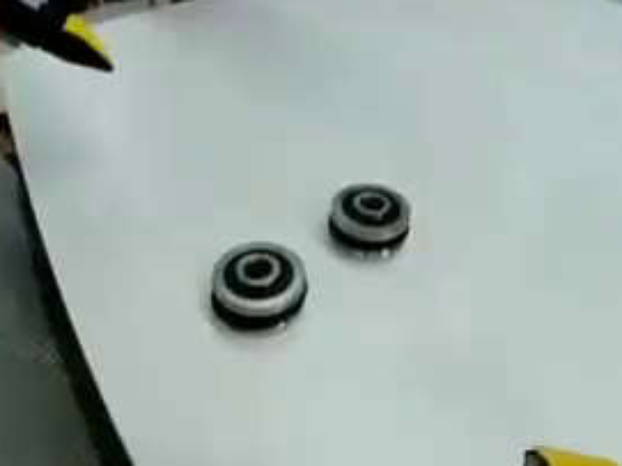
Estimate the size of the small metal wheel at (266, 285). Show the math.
Physical span ≈ 4.1 cm
Opposite edges: (212, 285), (306, 285)
Apparent span = 306 − 212 = 94 px
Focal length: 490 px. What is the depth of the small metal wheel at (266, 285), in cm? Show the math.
Depth = focal length × physical span ÷ apparent span = 490 × 4.1 ÷ 94 = 21.4 cm
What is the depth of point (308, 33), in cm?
47.6
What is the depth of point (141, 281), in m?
0.234
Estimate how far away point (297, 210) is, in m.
0.266
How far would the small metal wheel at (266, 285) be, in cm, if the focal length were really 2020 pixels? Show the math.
Depth = focal length × physical span ÷ apparent span = 2020 × 4.1 ÷ 94 = 88.1 cm
